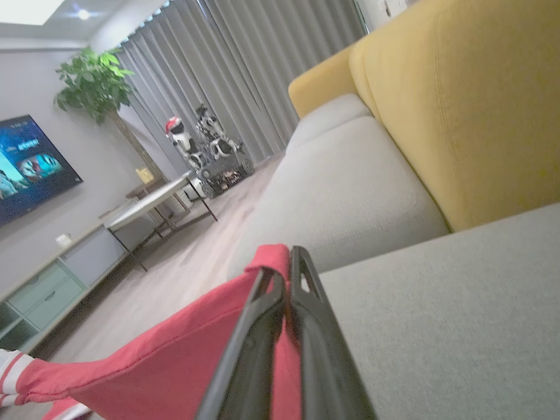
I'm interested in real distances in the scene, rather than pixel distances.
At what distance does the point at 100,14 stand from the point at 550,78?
4381 mm

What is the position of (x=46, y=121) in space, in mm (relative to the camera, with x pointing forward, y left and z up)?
(2764, 2202, 836)

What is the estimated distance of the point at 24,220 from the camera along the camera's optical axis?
88.78 inches

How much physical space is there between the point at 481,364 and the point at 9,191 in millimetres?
2982

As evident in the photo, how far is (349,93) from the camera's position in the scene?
8.663 ft

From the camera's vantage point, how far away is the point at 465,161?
1.597 ft

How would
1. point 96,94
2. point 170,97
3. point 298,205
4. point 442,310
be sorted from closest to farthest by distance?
1. point 442,310
2. point 298,205
3. point 96,94
4. point 170,97

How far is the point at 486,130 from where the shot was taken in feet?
1.479

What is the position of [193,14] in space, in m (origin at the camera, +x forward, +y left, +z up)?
(3.417, 0.981, 2.213)

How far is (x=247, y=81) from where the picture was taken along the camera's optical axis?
3.624 meters

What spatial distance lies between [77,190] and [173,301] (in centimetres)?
187.3

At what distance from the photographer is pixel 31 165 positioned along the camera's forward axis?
7.891 feet

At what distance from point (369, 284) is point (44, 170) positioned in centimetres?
303.0

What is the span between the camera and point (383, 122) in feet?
4.259

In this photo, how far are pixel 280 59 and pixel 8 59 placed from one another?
265.1 cm

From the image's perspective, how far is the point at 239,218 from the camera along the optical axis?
2.306m

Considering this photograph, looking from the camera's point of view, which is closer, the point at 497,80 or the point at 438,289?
the point at 438,289

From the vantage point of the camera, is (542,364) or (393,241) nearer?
(542,364)

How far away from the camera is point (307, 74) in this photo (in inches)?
109.54

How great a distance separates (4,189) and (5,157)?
280 mm

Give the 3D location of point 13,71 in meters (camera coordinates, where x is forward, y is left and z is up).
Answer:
(2.662, 2.443, 1.273)

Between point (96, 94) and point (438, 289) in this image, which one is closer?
point (438, 289)

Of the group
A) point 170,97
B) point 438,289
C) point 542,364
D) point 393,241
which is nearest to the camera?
point 542,364
